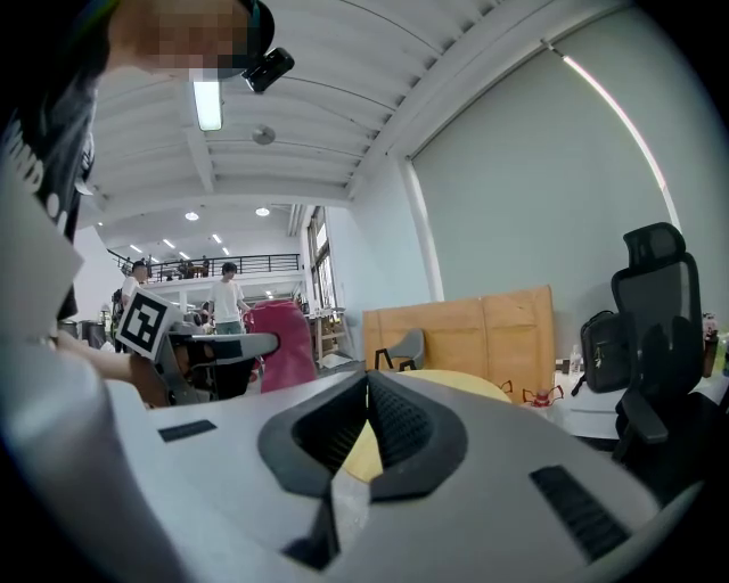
- distant one of the spot at pixel <271, 224>, the yellow tabletop @ <456, 383>: The spot at pixel <271, 224>.
- depth reading for the spot at pixel <361, 334>: 245cm.
- the spot at pixel <243, 179>/the spot at pixel <257, 231> farther from lens: The spot at pixel <257, 231>.
- lens-to-spot at pixel <386, 179> distance: 179cm.
